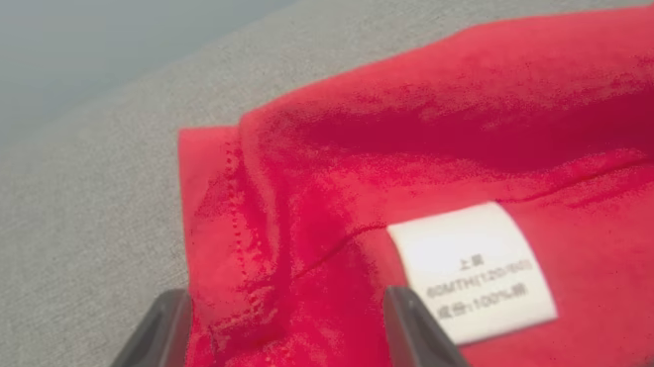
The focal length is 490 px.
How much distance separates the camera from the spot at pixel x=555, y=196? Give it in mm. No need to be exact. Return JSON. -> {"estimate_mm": 138}
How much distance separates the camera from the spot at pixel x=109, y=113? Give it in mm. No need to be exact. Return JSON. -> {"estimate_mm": 297}
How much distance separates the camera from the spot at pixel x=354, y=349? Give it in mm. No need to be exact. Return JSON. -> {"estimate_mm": 121}
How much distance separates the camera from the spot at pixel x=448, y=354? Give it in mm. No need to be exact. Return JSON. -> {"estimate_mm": 83}
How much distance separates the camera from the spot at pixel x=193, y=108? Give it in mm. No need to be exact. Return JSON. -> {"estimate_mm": 268}
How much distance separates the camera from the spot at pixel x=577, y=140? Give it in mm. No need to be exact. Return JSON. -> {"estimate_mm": 136}
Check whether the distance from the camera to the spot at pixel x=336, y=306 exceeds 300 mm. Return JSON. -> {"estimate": false}
